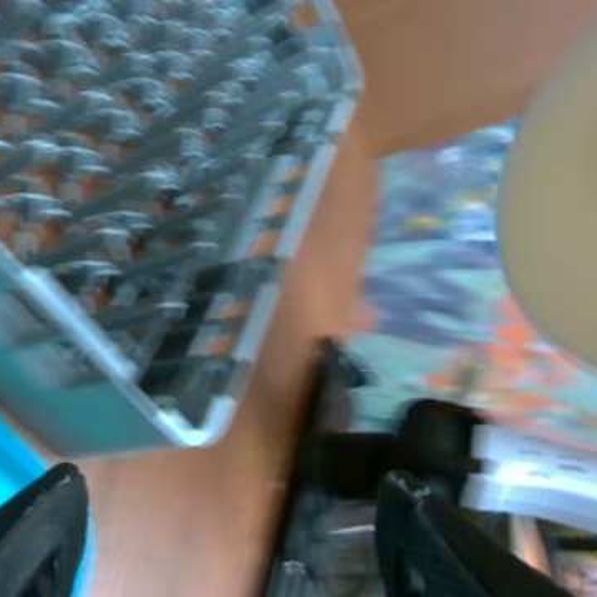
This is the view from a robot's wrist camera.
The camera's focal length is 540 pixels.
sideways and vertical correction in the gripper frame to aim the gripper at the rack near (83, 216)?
98 mm to the left and 33 mm down

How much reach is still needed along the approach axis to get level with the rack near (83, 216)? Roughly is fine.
Approximately 268 mm

